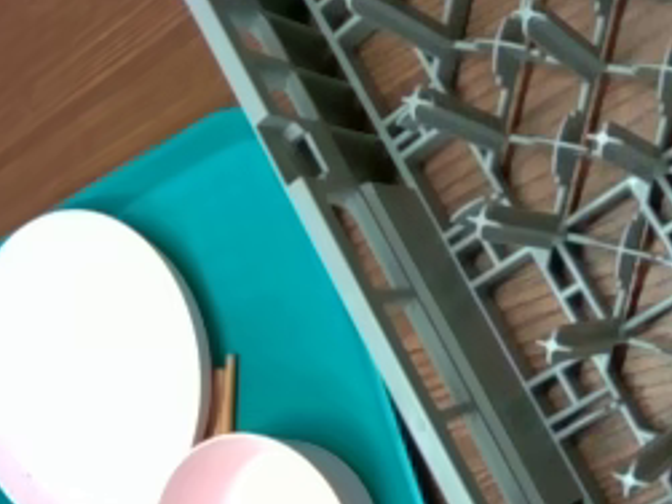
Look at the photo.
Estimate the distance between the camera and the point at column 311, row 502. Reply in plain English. By my estimate, the point at column 311, row 502 is 440mm from the camera.
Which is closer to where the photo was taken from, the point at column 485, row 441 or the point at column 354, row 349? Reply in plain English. Between the point at column 485, row 441 and the point at column 354, row 349, the one that comes first in depth is the point at column 485, row 441.
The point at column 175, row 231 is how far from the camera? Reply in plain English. Relative to the camera, the point at column 175, row 231 sits at a depth of 513mm.
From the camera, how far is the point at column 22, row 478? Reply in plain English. By my estimate, the point at column 22, row 478 is 550mm from the camera.
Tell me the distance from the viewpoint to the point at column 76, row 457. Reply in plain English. The photo places the point at column 76, row 457 at a depth of 543mm.
